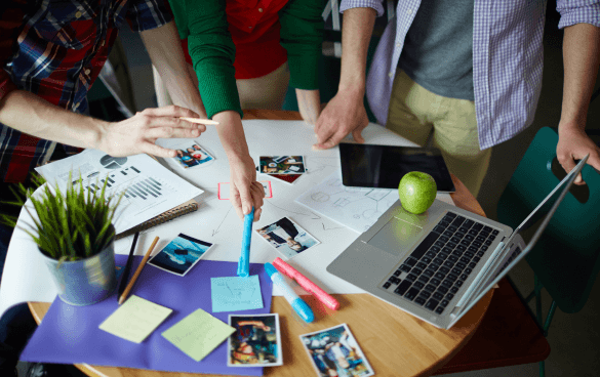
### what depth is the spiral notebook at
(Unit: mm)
about 859 mm

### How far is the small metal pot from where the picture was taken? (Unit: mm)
about 681 mm

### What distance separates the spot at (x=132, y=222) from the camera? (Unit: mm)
about 840 mm

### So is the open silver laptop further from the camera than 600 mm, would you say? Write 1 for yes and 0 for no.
1

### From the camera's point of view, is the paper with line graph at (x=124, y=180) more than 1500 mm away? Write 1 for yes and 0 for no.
0

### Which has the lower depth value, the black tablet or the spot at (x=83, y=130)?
the spot at (x=83, y=130)

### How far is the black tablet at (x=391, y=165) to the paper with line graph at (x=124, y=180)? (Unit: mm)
about 549 mm

